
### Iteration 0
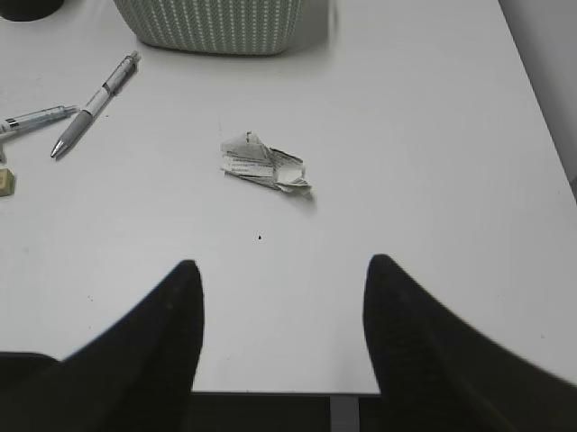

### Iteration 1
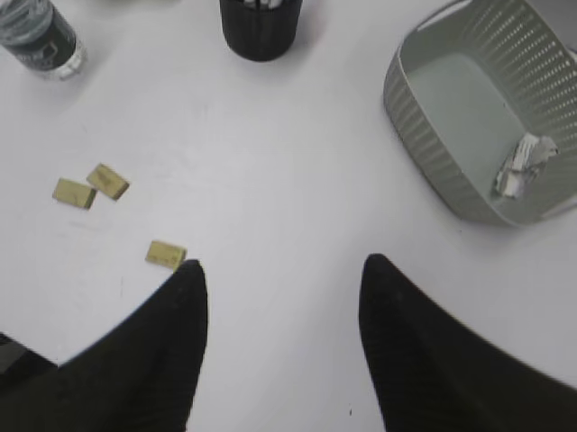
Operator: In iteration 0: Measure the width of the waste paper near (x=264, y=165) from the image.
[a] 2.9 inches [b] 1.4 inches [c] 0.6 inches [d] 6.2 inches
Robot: b
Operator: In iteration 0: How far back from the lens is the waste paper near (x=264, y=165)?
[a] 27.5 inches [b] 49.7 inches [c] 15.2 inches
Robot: c
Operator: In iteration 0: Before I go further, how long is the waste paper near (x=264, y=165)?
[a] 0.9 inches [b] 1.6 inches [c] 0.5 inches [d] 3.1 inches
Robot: d
